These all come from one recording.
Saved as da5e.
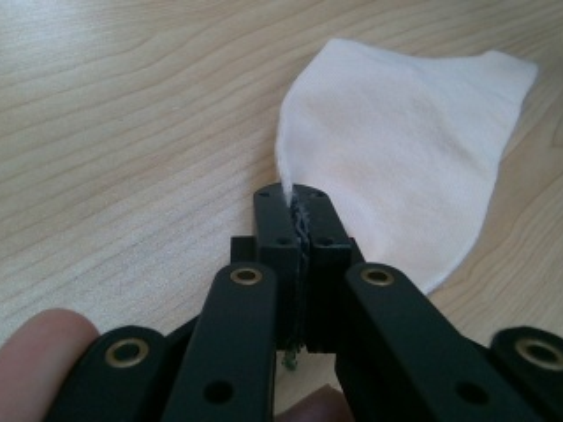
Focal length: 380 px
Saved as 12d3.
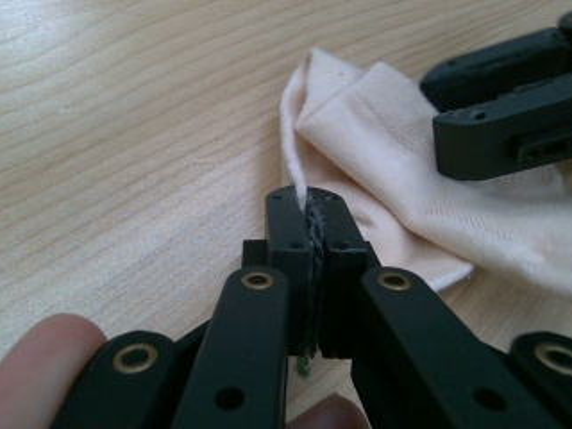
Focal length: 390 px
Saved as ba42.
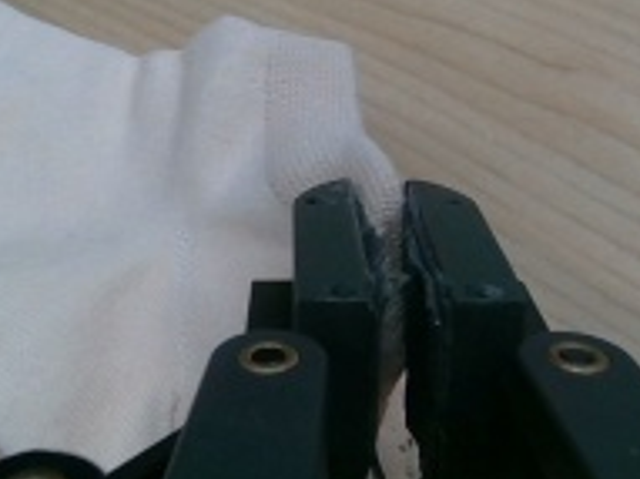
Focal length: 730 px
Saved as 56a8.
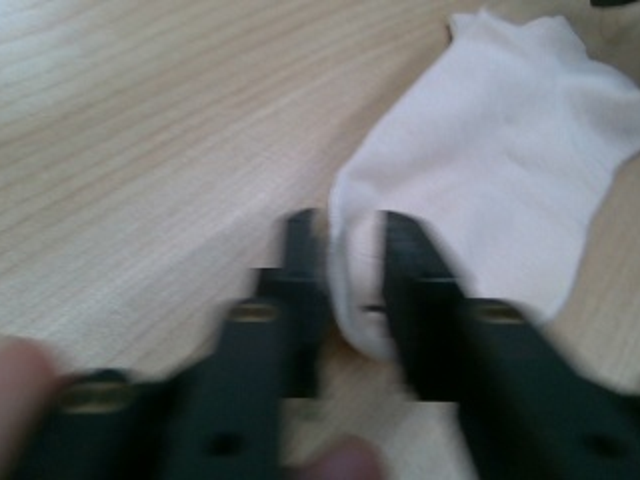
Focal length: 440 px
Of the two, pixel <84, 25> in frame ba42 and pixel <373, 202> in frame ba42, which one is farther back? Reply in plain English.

Farther: pixel <84, 25> in frame ba42

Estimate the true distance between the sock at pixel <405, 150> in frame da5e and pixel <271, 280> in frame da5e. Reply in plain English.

Somewhere around 9.3 centimeters.

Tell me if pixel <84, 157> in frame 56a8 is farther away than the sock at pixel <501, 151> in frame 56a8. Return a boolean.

False

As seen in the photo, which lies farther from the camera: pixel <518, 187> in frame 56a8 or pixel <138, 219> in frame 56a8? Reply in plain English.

Farther: pixel <518, 187> in frame 56a8

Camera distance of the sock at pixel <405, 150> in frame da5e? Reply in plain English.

14.4 centimeters.

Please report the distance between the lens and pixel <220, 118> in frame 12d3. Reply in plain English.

12.7 centimeters or so.

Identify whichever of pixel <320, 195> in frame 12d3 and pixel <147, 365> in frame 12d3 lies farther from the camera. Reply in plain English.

Pixel <320, 195> in frame 12d3.

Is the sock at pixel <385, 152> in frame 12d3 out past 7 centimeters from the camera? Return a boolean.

True

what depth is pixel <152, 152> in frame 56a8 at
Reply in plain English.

About 11.5 centimeters.

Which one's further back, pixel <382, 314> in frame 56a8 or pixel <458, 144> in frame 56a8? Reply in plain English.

Pixel <458, 144> in frame 56a8, by depth.

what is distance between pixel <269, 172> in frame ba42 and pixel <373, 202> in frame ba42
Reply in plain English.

About 1.9 centimeters apart.

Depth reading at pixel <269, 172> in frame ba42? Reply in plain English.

Close to 11.0 centimeters.

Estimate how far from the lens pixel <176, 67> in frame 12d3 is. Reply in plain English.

13.2 centimeters from the camera.

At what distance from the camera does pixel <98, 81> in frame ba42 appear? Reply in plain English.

Looks like 14.5 centimeters.

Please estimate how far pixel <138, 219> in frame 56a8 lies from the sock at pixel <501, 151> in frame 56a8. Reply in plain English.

11.8 centimeters

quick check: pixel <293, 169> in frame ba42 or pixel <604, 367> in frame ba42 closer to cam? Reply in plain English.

Pixel <604, 367> in frame ba42 sits closer.

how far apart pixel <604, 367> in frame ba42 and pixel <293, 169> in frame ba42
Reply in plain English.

About 5.2 centimeters apart.

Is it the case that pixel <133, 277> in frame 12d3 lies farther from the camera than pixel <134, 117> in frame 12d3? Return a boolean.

False

